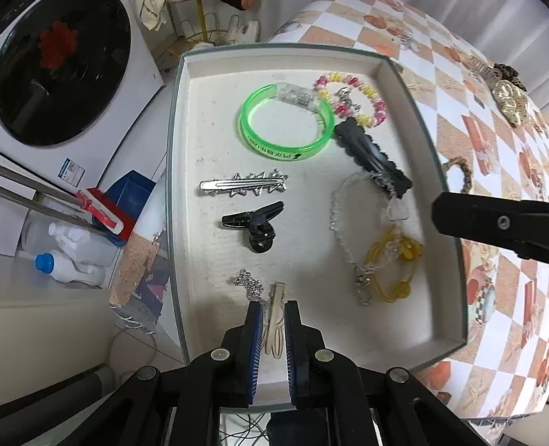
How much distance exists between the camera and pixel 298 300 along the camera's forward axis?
0.162 m

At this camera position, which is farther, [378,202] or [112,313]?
[112,313]

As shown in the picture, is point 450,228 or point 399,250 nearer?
point 450,228

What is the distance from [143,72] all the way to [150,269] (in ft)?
2.918

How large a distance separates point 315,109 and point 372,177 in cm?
7.8

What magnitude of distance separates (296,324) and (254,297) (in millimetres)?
70

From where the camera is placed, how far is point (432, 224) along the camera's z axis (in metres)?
0.178

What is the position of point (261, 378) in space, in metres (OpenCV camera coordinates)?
(-0.010, 0.112, 0.148)

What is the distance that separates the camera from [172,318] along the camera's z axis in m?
0.159

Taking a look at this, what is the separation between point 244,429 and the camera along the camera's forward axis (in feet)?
1.903

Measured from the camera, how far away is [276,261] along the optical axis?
0.547 ft

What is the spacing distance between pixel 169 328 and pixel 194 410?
12.9 centimetres

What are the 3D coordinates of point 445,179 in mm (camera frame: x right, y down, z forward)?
(139, -39, 160)

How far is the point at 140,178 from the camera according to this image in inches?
30.21

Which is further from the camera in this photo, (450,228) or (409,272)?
(409,272)

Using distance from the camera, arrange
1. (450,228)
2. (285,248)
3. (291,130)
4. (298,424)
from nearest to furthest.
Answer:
(450,228)
(285,248)
(291,130)
(298,424)

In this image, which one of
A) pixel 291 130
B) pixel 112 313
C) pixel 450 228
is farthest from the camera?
pixel 112 313

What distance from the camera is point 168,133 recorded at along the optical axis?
0.154 metres

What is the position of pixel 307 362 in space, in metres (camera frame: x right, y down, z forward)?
(0.012, 0.048, 0.073)

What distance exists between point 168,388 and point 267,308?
0.105 m

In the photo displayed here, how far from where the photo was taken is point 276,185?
17.7cm

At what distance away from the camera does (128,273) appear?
167mm

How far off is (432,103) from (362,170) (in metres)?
0.172
